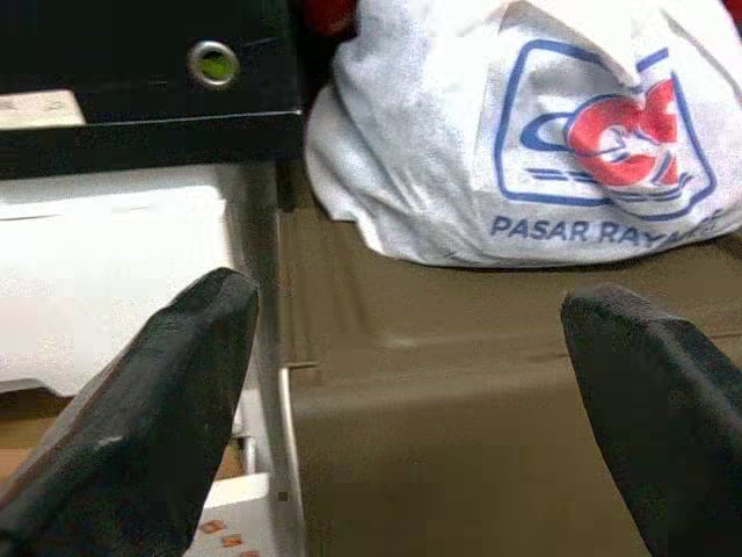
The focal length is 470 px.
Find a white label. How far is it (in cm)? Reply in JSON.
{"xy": [44, 109], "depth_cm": 26.5}
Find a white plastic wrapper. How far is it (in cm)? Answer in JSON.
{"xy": [488, 132], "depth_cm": 29.7}
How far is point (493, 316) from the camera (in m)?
0.291
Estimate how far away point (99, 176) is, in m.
0.307
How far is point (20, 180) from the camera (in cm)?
29.7
